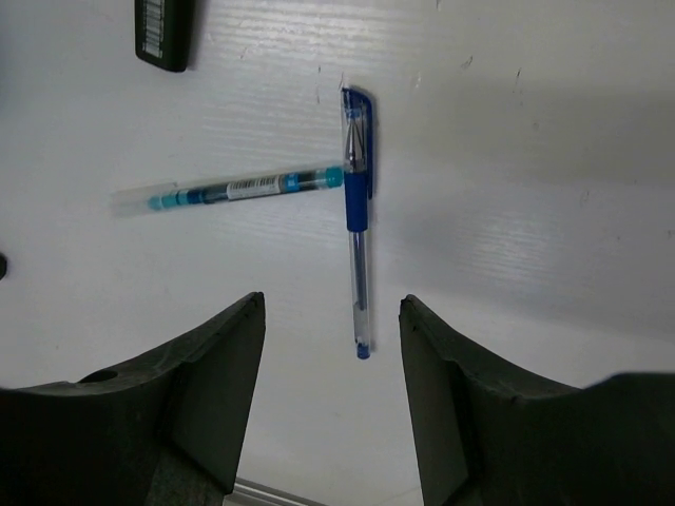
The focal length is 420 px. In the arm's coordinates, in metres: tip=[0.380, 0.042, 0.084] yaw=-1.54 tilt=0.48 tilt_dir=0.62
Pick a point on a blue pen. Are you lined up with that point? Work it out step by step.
Blue pen: at (357, 104)
Where the gripper would land: (373, 227)
Offset right in the image ≈ -0.007 m
Offset up in the image ≈ 0.060 m
Image right, in the arm's axes = (cos(yaw), sin(yaw)) = (cos(-1.54), sin(-1.54)) = (0.031, -1.000)
Image up, in the arm's axes = (-sin(yaw), cos(yaw)) = (1.000, 0.031)
Move = offset right * image right + offset up * image up = -0.007 * (0.031, -1.000) + 0.060 * (1.000, 0.031) = (0.060, 0.009) m
Goal = tip + move = (0.380, 0.042) + (0.060, 0.009) = (0.440, 0.051) m
Length of the move = sqrt(0.060^2 + 0.009^2) = 0.061 m
Lined up (within 0.02 m)? 0.061 >= 0.02, so no
